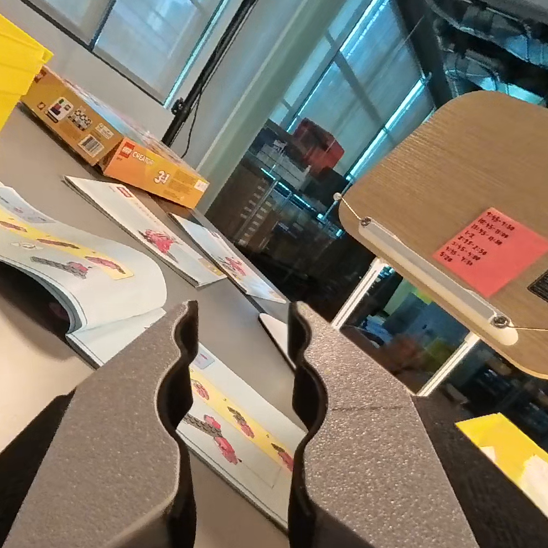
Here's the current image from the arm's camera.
pixel [467, 138] depth from viewpoint: 0.571 m
closer to camera (pixel [315, 90] vs pixel [396, 477]): Pixel [396, 477]
sensor-to-pixel [455, 461] distance: 0.077 m
camera depth of pixel [146, 245]: 0.500 m
distance from camera to pixel [481, 538]: 0.063 m
depth to pixel [78, 264]: 0.291 m
